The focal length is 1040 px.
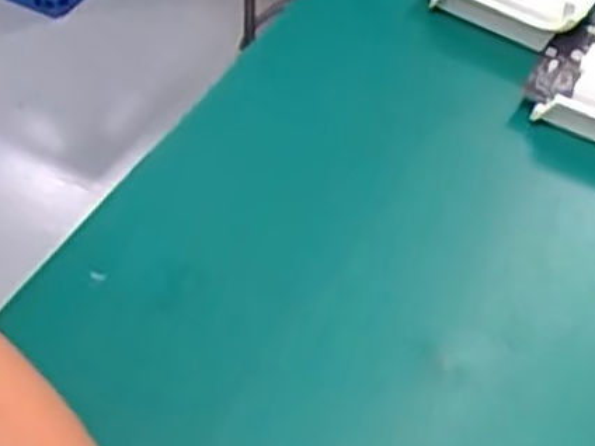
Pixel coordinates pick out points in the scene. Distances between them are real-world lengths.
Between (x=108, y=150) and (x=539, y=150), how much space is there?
1321 mm

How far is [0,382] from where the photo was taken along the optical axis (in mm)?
414

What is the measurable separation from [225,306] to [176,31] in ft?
4.115

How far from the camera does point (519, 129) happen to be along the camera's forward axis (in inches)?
23.85

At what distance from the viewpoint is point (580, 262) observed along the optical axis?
0.529 metres

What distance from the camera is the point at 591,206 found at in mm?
561

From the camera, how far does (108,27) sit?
1.794 m

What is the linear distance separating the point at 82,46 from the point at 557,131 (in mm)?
1365

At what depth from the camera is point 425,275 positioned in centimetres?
53.1

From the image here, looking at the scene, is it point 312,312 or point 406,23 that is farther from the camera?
point 406,23

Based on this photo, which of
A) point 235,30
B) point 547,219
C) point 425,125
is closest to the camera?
point 547,219

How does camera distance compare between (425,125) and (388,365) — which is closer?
(388,365)

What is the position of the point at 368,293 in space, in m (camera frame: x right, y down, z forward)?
(0.036, 0.036, 0.524)

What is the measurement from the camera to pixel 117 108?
181.6cm

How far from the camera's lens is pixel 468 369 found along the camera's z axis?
19.34 inches

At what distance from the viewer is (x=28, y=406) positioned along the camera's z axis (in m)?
0.411

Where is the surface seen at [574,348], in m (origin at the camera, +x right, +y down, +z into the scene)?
(0.134, 0.061, 0.494)

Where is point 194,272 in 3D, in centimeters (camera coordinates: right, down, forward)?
(-5.3, 2.6, 54.1)

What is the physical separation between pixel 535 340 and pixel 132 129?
1.388m

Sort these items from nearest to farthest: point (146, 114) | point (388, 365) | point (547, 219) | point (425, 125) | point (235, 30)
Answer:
point (388, 365)
point (547, 219)
point (425, 125)
point (235, 30)
point (146, 114)

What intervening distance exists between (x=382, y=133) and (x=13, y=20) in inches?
55.38

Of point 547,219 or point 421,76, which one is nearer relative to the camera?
point 547,219

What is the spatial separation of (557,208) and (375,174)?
11.1cm
